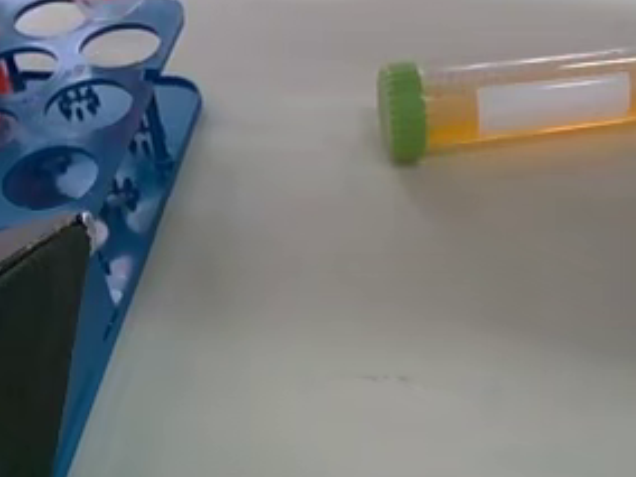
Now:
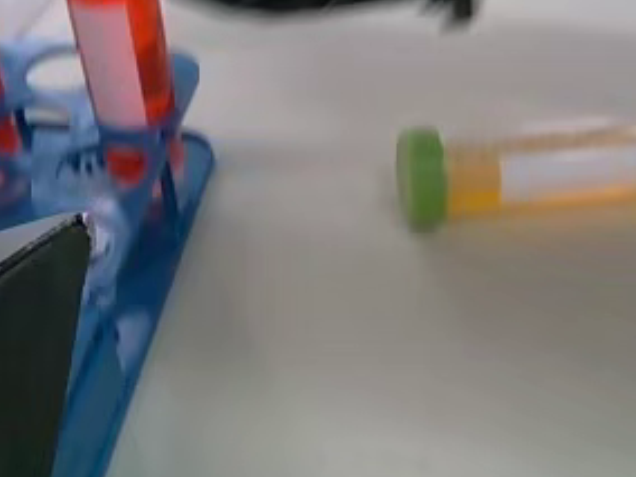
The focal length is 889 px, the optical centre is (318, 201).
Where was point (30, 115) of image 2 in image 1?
[20, 61]
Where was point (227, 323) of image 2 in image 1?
[214, 256]
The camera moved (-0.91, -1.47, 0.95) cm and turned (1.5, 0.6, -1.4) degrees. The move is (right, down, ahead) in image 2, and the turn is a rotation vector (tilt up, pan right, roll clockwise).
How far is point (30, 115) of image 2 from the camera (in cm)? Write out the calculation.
In image 1: (20, 61)
Lens distortion: small
With the camera's turn undone = (20, 61) rotated by (-1.5, -0.6, 1.4) degrees = (14, 77)
Parallax in y = 77 - 115 = -38 px
Pixels from centre = 77 - 201 = -124 px
Depth = (focal length * move down - pixels from centre * move ahead) / parallax = (889 * (-1.47) - (-124) * 0.95) / (-38) = (-1306.83 - (-117.8)) / (-38) = -1189.03 / (-38) = 31.3 cm
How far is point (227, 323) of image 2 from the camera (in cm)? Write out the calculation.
In image 1: (214, 256)
Lens distortion: small
With the camera's turn undone = (214, 256) rotated by (-1.5, -0.6, 1.4) degrees = (203, 277)
Parallax in y = 277 - 323 = -46 px
Pixels from centre = 277 - 201 = 76 px
Depth = (focal length * move down - pixels from centre * move ahead) / parallax = (889 * (-1.47) - 76 * 0.95) / (-46) = (-1306.83 - 72.2) / (-46) = -1379.03 / (-46) = 30.0 cm
